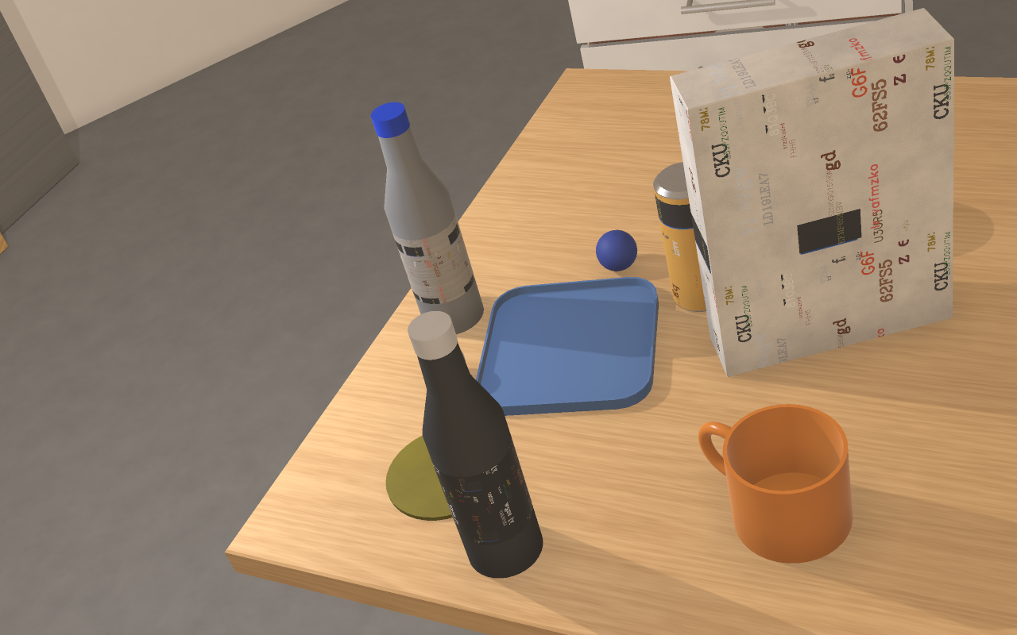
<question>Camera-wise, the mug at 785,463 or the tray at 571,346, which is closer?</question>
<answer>mug</answer>
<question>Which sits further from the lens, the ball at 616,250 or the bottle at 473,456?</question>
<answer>ball</answer>
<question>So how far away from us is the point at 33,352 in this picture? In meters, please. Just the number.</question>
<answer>2.506</answer>
